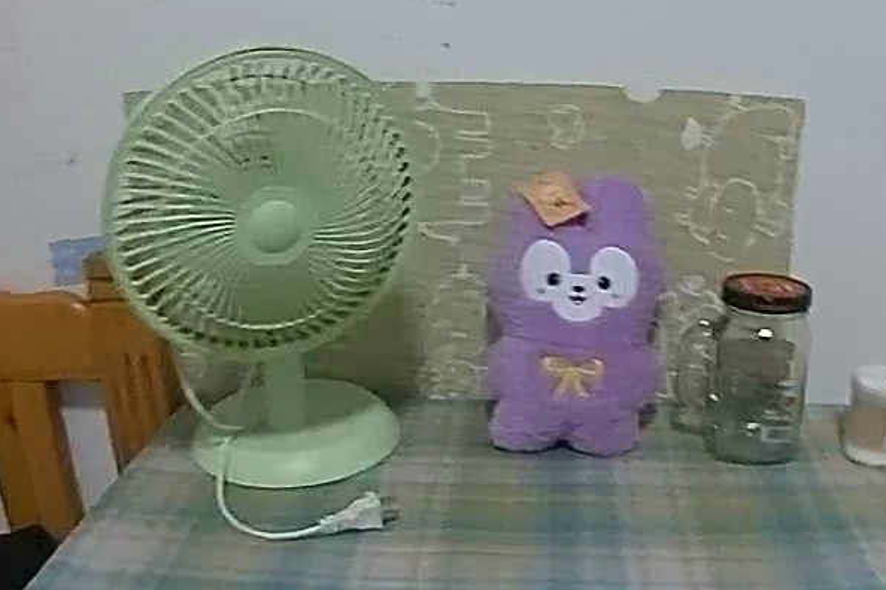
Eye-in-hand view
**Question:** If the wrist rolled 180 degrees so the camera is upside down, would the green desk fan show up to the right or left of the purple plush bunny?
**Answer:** right

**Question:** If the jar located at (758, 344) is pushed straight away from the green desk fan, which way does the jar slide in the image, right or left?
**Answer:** right

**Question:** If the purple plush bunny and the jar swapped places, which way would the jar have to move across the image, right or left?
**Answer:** left

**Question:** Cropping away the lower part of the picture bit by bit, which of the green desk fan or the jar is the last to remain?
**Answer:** the green desk fan

